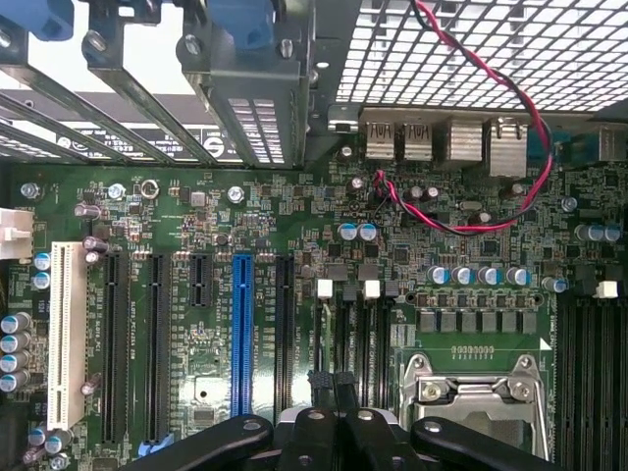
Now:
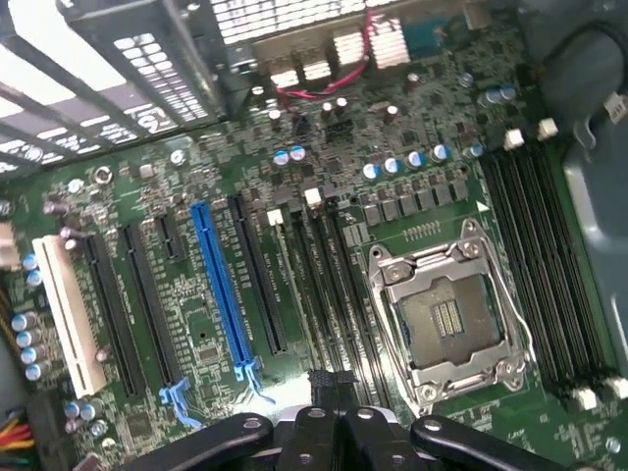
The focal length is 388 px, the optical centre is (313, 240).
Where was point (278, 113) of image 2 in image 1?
[360, 182]
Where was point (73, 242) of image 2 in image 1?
[95, 256]
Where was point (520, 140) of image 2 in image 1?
[614, 294]
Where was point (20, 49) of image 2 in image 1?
[116, 80]
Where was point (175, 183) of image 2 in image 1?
[224, 220]
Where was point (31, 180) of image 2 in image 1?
[71, 169]
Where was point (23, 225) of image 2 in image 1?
[46, 216]
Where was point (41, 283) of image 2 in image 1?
[48, 288]
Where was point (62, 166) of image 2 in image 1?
[109, 165]
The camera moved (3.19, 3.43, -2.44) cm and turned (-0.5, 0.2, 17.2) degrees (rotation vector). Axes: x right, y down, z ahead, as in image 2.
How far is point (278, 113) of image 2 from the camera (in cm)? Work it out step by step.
Same point in image 1: (360, 182)
Lens distortion: small
Without the rotation = (360, 182) rotated by (0.5, -0.2, -17.2) degrees = (339, 167)
Shift in x = 339 - 278 = 61 px
Pixels from centre = 339 - 313 = 26 px
Depth = (focal length · move right - pixels from centre · move ahead) / shift = (388 · 3.19 - 26 · (-2.44)) / 61 = (1237.72 - (-63.44)) / 61 = 1301.16 / 61 = 21.3 cm
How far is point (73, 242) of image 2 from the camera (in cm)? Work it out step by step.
Same point in image 1: (95, 256)
Lens distortion: small
Without the rotation = (95, 256) rotated by (0.5, -0.2, -17.2) degrees = (107, 317)
Shift in y = 317 - 242 = 75 px
Pixels from centre = 317 - 240 = 77 px
Depth = (focal length · move down - pixels from centre · move ahead) / shift = (388 · 3.43 - 77 · (-2.44)) / 75 = (1330.84 - (-187.88)) / 75 = 1518.72 / 75 = 20.2 cm
